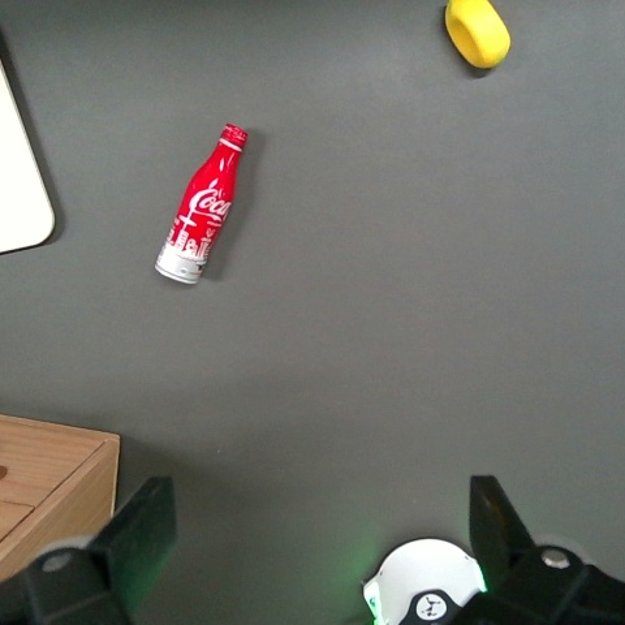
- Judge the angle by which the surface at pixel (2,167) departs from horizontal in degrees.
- 1 degree
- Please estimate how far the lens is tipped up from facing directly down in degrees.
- 14 degrees
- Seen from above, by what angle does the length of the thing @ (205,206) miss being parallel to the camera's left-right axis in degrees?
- 64 degrees
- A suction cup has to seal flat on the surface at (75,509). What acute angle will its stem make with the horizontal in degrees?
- 0 degrees
